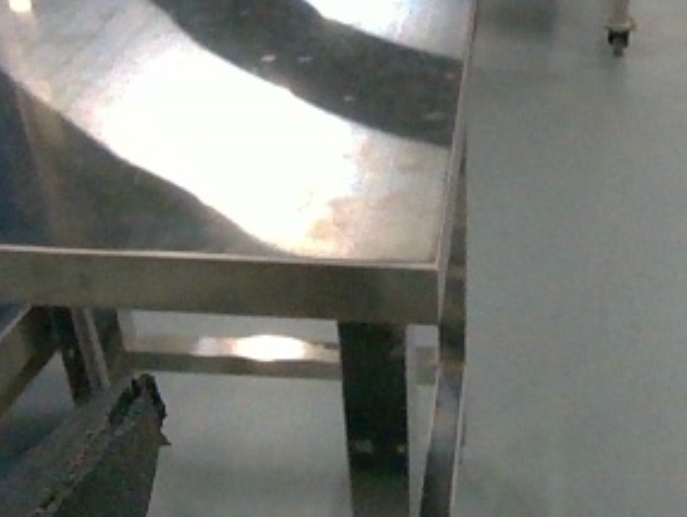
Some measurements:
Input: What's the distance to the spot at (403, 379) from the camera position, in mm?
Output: Roughly 539 mm.
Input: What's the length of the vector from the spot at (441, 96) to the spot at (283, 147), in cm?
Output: approx 12 cm
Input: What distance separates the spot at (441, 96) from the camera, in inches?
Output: It's about 26 in away.
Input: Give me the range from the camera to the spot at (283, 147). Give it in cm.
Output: 60 cm, roughly.
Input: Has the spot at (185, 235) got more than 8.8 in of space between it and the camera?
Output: yes
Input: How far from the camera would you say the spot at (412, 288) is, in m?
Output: Roughly 0.49 m.
